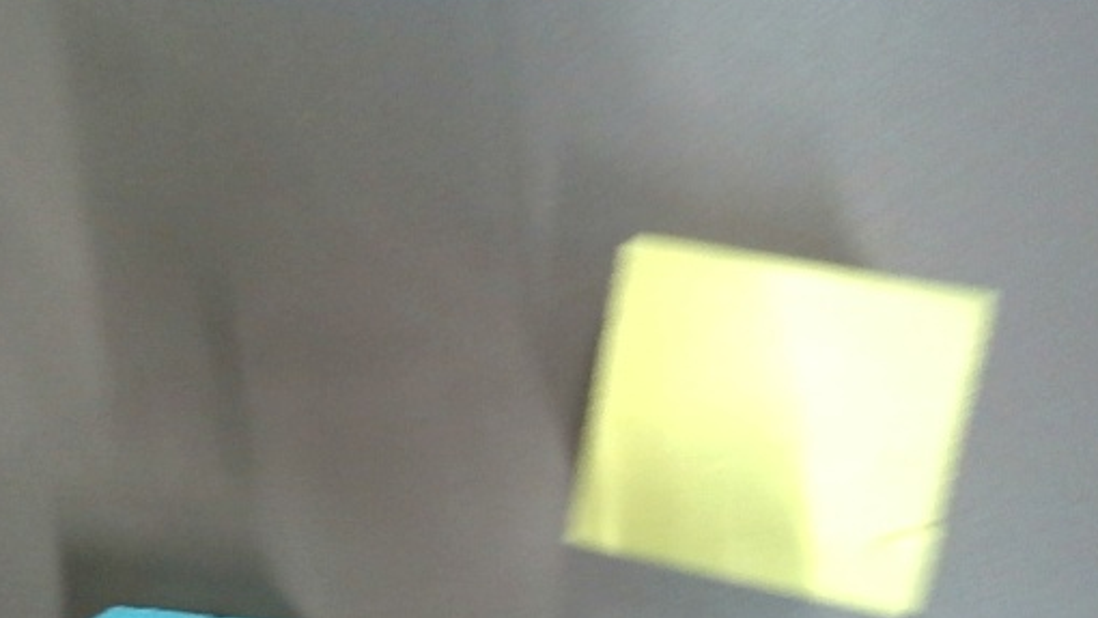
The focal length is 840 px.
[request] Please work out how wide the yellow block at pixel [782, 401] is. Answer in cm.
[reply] 6.5 cm.
